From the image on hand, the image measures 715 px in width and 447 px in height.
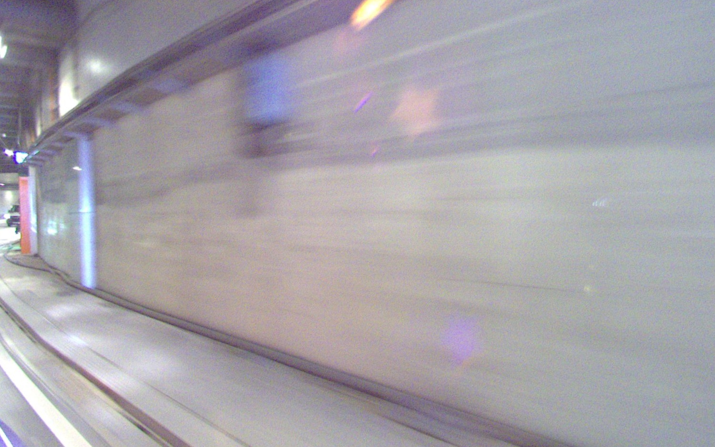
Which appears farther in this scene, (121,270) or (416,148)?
(121,270)

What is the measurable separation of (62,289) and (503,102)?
930cm

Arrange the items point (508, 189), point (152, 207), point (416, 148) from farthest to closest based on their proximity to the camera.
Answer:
point (152, 207) → point (416, 148) → point (508, 189)

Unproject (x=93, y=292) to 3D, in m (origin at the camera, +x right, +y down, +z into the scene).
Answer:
(-4.64, 1.18, 8.69)

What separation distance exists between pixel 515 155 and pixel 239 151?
3.07 meters

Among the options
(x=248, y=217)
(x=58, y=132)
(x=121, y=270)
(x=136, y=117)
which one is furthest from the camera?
(x=58, y=132)

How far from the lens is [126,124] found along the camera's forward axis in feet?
24.5

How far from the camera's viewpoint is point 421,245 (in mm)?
3273

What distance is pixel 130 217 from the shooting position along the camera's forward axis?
24.1ft

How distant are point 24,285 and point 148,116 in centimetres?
586

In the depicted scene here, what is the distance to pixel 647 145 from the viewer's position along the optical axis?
228 cm

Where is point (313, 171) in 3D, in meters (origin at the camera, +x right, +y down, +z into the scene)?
(-0.37, -0.43, 4.10)

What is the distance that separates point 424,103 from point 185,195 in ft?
12.1

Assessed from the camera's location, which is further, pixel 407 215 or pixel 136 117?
pixel 136 117

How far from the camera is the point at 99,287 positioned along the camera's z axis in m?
8.91

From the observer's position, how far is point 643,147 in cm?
229

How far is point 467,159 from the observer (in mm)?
3025

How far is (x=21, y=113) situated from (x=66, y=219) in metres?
10.5

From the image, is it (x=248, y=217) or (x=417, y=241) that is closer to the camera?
(x=417, y=241)

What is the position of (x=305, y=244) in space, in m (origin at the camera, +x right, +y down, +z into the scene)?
(-0.45, 0.18, 4.22)

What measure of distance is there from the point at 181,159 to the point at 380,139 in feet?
10.8

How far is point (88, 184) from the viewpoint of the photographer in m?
8.98

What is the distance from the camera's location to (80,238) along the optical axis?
9.34m
